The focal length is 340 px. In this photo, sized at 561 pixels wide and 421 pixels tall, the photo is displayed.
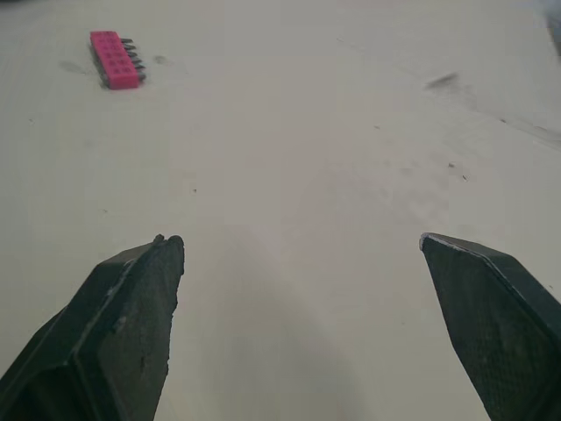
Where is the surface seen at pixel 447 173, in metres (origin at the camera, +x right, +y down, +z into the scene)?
(0.109, -0.025, 0.226)

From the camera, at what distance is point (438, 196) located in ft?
0.689

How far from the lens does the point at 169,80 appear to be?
21.1cm

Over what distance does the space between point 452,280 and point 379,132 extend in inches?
6.67

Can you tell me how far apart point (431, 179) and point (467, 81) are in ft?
0.553

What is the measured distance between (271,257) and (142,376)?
8.7 centimetres

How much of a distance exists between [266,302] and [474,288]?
8.1 centimetres

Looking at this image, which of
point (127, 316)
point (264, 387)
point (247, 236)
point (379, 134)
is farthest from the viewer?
point (379, 134)

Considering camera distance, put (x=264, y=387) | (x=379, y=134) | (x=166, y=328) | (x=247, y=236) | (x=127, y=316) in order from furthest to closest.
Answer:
(x=379, y=134) → (x=247, y=236) → (x=264, y=387) → (x=166, y=328) → (x=127, y=316)

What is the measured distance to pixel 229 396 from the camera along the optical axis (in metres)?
0.108

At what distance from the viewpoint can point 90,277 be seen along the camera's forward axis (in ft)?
0.220

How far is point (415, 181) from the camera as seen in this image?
21.3 centimetres

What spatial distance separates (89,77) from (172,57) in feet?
0.178

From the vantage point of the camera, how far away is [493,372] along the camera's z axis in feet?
0.225

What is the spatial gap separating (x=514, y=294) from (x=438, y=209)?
14.9 centimetres

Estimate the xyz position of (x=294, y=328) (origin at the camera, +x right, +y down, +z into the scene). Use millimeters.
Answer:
(5, 45, 132)

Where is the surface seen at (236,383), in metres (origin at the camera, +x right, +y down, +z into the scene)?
(-0.015, 0.057, 0.112)

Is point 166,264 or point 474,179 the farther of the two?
point 474,179

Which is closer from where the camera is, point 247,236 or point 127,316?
point 127,316

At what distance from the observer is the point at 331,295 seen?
0.145m

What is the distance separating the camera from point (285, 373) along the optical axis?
0.395ft

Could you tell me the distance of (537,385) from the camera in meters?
0.057

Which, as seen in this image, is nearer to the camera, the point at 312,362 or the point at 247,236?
the point at 312,362
